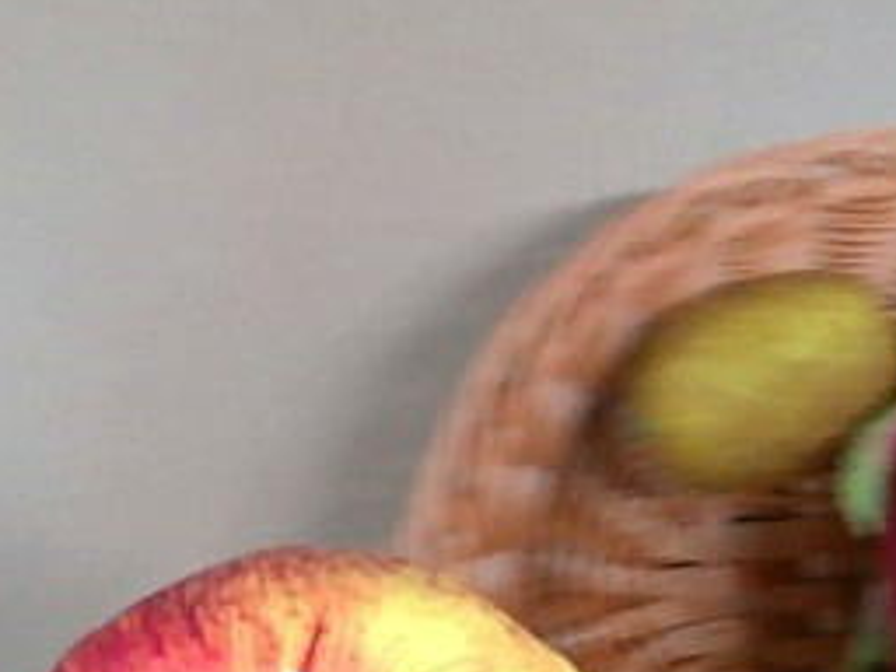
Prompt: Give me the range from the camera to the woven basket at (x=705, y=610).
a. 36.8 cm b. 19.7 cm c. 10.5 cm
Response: a

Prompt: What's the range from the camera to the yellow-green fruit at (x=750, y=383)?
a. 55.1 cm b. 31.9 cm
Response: b

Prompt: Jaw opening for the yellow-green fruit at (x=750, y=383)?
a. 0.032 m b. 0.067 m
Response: b

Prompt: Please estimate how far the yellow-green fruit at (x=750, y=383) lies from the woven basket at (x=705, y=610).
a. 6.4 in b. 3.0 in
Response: b

